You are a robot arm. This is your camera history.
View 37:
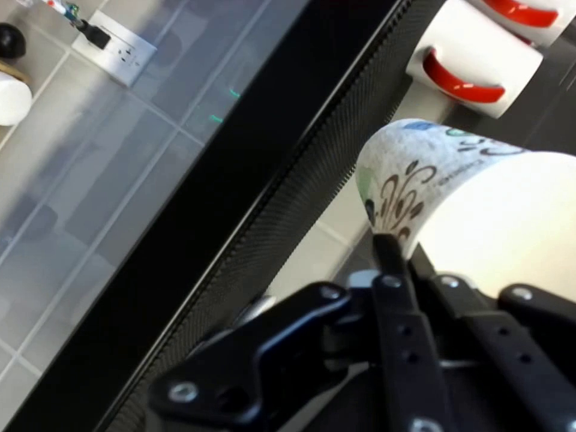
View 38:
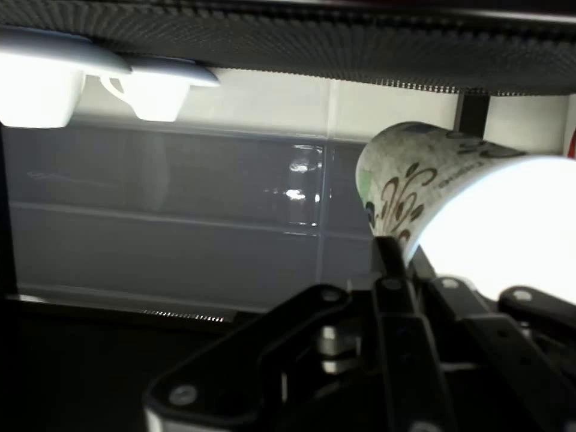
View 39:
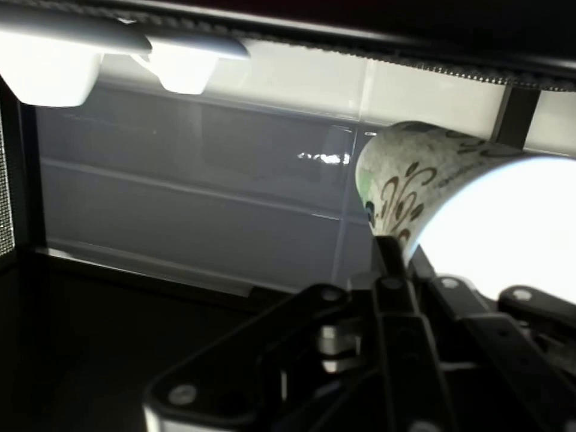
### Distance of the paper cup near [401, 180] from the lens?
7.1 in

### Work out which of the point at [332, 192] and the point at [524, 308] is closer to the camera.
the point at [524, 308]

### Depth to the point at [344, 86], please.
17.0 in

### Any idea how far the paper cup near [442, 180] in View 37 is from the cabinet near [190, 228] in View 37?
6.5 in

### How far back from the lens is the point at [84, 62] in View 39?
10.5 in

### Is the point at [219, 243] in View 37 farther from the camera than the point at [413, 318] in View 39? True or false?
true

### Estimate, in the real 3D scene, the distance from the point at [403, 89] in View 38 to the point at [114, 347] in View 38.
16.4 in

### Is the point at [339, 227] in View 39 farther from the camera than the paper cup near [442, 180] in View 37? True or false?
true

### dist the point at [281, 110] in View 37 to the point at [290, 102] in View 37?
0.3 in

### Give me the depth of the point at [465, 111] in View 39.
16.3 in

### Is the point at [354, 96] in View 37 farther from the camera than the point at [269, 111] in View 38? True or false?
false

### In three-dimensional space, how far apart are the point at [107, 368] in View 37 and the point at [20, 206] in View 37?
20.4 in

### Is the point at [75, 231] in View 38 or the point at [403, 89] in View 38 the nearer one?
the point at [403, 89] in View 38

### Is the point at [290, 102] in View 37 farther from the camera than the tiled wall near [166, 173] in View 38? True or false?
false

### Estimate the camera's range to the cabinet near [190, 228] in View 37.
10.7 in

